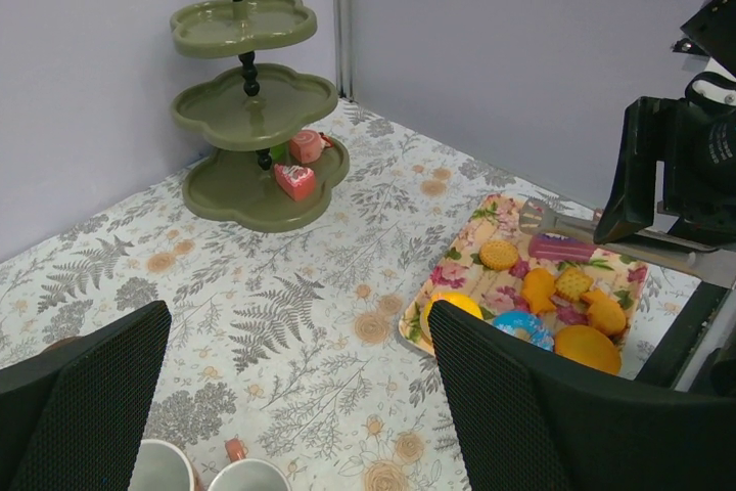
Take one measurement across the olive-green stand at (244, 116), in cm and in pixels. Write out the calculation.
Physical size ~ 21.9 cm
Edge pixels: (180, 125), (336, 104)
Size in the image = sqrt((336 - 180)**2 + (125 - 104)**2) = 157 px
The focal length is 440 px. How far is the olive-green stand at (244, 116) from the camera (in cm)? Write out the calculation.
Distance = focal length * physical size / size in the image = 440 * 21.9 / 157 = 61.4 cm
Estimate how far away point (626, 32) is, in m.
0.553
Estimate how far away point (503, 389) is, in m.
0.096
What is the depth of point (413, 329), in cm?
51.0
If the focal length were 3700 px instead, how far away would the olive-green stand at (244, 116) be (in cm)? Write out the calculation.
Distance = focal length * physical size / size in the image = 3700 * 21.9 / 157 = 516.1 cm
